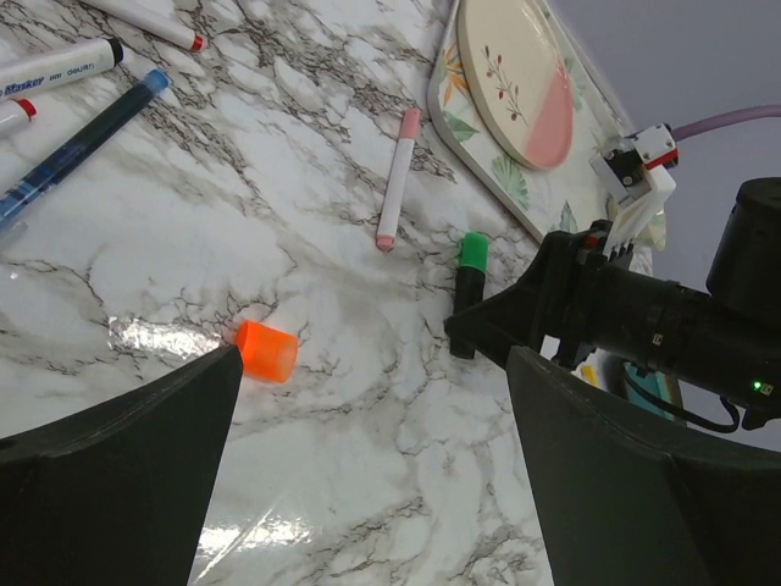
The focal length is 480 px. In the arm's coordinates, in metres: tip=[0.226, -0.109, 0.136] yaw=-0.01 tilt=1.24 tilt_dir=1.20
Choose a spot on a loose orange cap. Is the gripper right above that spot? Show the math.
Loose orange cap: pixel (267, 352)
Spot straight below the gripper: (198, 376)
Offset right in the image ≈ 0.029 m
Offset up in the image ≈ 0.012 m
Image right, in the arm's axes = (cos(yaw), sin(yaw)) = (cos(-0.01), sin(-0.01)) = (1.000, -0.010)
Image up, in the arm's axes = (-sin(yaw), cos(yaw)) = (0.010, 1.000)
Move = offset right * image right + offset up * image up = 0.029 * (1.000, -0.010) + 0.012 * (0.010, 1.000) = (0.029, 0.012) m
Goal = tip + move = (0.226, -0.109) + (0.029, 0.012) = (0.255, -0.097) m
Distance to move = sqrt(0.029^2 + 0.012^2) = 0.031 m
Lined up (within 0.02 m)? 0.031 >= 0.02, so no
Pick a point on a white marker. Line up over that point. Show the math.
White marker: pixel (55, 67)
Spot straight below the gripper: (198, 376)
Offset right in the image ≈ -0.077 m
Offset up in the image ≈ 0.126 m
Image right, in the arm's axes = (cos(yaw), sin(yaw)) = (cos(-0.01), sin(-0.01)) = (1.000, -0.010)
Image up, in the arm's axes = (-sin(yaw), cos(yaw)) = (0.010, 1.000)
Move = offset right * image right + offset up * image up = -0.077 * (1.000, -0.010) + 0.126 * (0.010, 1.000) = (-0.076, 0.127) m
Goal = tip + move = (0.226, -0.109) + (-0.076, 0.127) = (0.150, 0.018) m
Distance to move = sqrt((-0.076)^2 + 0.127^2) = 0.148 m
Lined up already (within 0.02 m)? 0.148 >= 0.02, so no
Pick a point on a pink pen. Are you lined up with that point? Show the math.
Pink pen: pixel (398, 176)
Spot straight below the gripper: (198, 376)
Offset right in the image ≈ 0.132 m
Offset up in the image ≈ 0.149 m
Image right, in the arm's axes = (cos(yaw), sin(yaw)) = (cos(-0.01), sin(-0.01)) = (1.000, -0.010)
Image up, in the arm's axes = (-sin(yaw), cos(yaw)) = (0.010, 1.000)
Move = offset right * image right + offset up * image up = 0.132 * (1.000, -0.010) + 0.149 * (0.010, 1.000) = (0.133, 0.148) m
Goal = tip + move = (0.226, -0.109) + (0.133, 0.148) = (0.359, 0.039) m
Distance to move = sqrt(0.133^2 + 0.148^2) = 0.199 m
Lined up (within 0.02 m)? 0.199 >= 0.02, so no
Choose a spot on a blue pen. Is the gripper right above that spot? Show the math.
Blue pen: pixel (86, 141)
Spot straight below the gripper: (198, 376)
Offset right in the image ≈ -0.063 m
Offset up in the image ≈ 0.097 m
Image right, in the arm's axes = (cos(yaw), sin(yaw)) = (cos(-0.01), sin(-0.01)) = (1.000, -0.010)
Image up, in the arm's axes = (-sin(yaw), cos(yaw)) = (0.010, 1.000)
Move = offset right * image right + offset up * image up = -0.063 * (1.000, -0.010) + 0.097 * (0.010, 1.000) = (-0.062, 0.098) m
Goal = tip + move = (0.226, -0.109) + (-0.062, 0.098) = (0.164, -0.011) m
Distance to move = sqrt((-0.062)^2 + 0.098^2) = 0.116 m
Lined up (within 0.02 m)? 0.116 >= 0.02, so no
